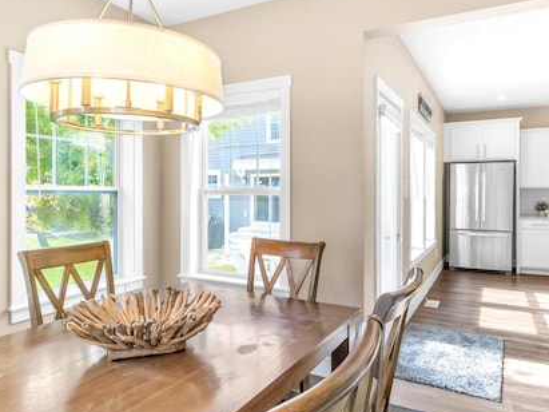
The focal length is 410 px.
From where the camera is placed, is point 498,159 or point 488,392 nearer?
point 488,392

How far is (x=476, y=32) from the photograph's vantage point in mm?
3583

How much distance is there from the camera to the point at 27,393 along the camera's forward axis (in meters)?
1.07

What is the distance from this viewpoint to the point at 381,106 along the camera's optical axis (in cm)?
296

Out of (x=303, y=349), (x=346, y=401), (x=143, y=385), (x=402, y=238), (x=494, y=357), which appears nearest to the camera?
(x=346, y=401)

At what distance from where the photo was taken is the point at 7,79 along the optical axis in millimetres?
2321

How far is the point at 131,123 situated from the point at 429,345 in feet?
9.89

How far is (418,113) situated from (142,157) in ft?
10.1

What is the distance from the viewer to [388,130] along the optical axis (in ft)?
11.3

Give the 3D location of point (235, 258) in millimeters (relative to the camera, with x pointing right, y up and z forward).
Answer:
(-303, -411, 3208)

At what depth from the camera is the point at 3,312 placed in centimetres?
233

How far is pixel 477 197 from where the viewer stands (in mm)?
6601

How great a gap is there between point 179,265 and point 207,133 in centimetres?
110

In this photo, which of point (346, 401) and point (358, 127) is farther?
point (358, 127)

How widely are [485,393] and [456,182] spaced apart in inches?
187

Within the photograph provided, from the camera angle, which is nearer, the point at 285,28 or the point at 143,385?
the point at 143,385

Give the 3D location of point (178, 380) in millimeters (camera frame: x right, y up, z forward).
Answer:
(-270, -490, 1156)

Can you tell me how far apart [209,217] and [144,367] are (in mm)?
2125

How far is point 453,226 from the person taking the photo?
6.81 meters

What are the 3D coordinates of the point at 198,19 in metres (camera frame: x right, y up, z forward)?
(-0.60, 1.46, 3.19)

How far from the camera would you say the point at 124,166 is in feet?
10.3

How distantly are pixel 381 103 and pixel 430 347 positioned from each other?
2.02 metres

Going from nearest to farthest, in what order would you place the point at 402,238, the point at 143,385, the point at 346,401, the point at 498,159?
1. the point at 346,401
2. the point at 143,385
3. the point at 402,238
4. the point at 498,159
